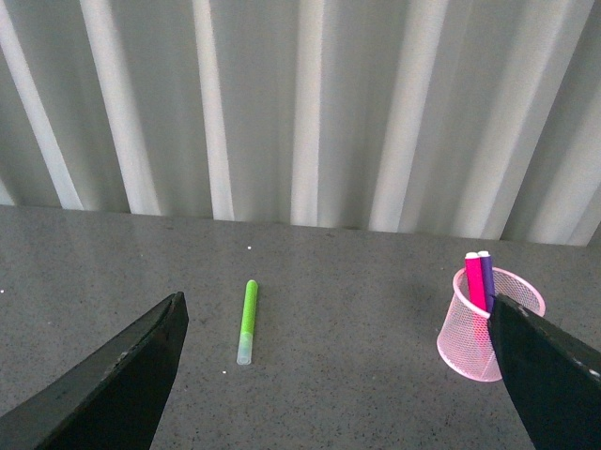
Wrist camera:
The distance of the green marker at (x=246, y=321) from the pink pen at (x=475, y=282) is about 26.4 centimetres.
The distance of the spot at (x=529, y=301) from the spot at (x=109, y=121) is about 64.4 centimetres.
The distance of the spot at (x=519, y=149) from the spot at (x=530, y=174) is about 8.4 centimetres.
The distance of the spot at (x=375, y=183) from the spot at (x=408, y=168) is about 7.1 centimetres.
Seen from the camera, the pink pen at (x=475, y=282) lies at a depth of 38.1 centimetres.
